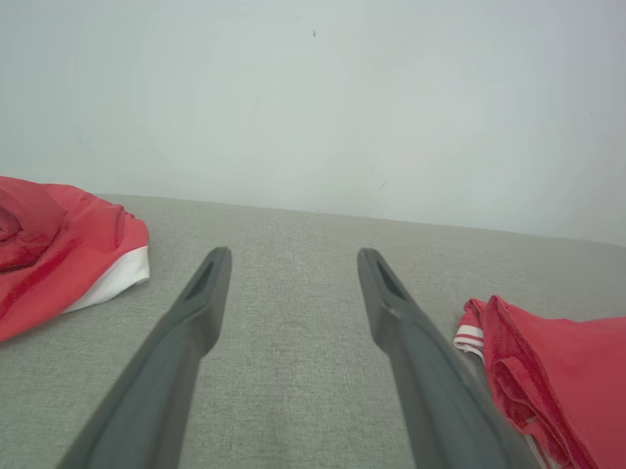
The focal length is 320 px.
For my depth test, please say which of the folded garment seen at x=583, y=378 and the point at x=263, y=105 is the farther object.
A: the folded garment seen at x=583, y=378 B: the point at x=263, y=105
Answer: B
For my depth test, please say which of the crumpled garment seen at x=5, y=258 and the point at x=544, y=174 is the farther object.
A: the point at x=544, y=174 B: the crumpled garment seen at x=5, y=258
Answer: A
For my depth test, please say which of the point at x=19, y=210 and the point at x=171, y=216 is the farther object.
A: the point at x=19, y=210 B: the point at x=171, y=216
Answer: B
The crumpled garment seen at x=5, y=258 is how far from the folded garment seen at x=583, y=378?
A: 0.411 metres B: 0.218 metres
Answer: A
How much distance separates the camera from the point at x=553, y=368?
A: 0.104 metres B: 0.447 metres C: 0.216 metres D: 0.925 metres
Answer: C
Determine the distance from the point at x=171, y=216 to the point at x=263, y=105.
A: 0.290 metres B: 0.501 metres C: 1.496 metres D: 0.866 metres
Answer: A
I want to know how far the point at x=19, y=210 is from the point at x=544, y=174.
A: 1.388 metres B: 2.250 metres C: 0.857 metres
Answer: C
Find the distance between the point at x=355, y=394 and the camera.
A: 0.214 metres B: 0.137 metres
Answer: A
